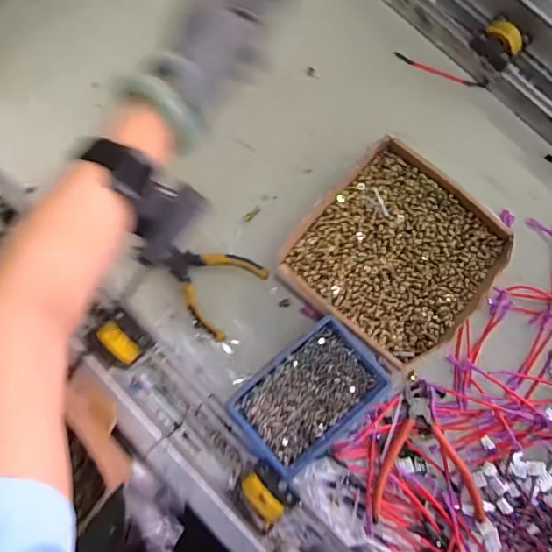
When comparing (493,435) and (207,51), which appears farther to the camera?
(493,435)

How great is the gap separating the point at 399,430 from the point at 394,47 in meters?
0.47

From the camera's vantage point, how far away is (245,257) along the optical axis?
0.58m

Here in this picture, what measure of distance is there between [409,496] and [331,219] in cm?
30.7

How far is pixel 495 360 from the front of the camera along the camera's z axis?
563 mm

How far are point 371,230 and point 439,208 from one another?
0.08 meters

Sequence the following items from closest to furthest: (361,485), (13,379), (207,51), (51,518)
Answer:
1. (51,518)
2. (13,379)
3. (207,51)
4. (361,485)

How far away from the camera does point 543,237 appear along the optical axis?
1.939ft

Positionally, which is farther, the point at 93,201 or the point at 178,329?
the point at 178,329

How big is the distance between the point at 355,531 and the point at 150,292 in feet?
1.09

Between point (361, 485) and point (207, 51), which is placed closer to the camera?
point (207, 51)

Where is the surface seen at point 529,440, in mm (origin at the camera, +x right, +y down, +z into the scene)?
(270, 175, 526)

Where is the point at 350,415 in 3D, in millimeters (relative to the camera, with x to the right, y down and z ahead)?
(78, 147, 519)

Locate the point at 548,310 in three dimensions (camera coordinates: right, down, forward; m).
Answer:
(0.309, 0.039, 0.562)

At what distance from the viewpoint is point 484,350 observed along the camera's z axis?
561mm

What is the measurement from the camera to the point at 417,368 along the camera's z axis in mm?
563

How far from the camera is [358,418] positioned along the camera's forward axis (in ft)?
1.71

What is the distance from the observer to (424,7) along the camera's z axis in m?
0.63

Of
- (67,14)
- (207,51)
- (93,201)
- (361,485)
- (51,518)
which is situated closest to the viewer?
(51,518)

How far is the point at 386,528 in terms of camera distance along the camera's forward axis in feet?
1.66

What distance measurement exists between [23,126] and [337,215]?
396 millimetres

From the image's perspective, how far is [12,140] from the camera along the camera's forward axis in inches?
23.28

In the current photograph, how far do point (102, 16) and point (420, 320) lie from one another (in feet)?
1.83
